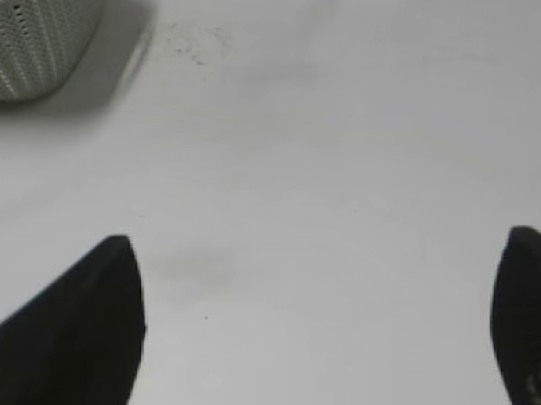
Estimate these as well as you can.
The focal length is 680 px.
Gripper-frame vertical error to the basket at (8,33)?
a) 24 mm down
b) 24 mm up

a

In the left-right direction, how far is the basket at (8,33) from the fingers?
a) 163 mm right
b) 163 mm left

b

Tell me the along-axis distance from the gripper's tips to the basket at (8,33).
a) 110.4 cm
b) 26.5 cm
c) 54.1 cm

b

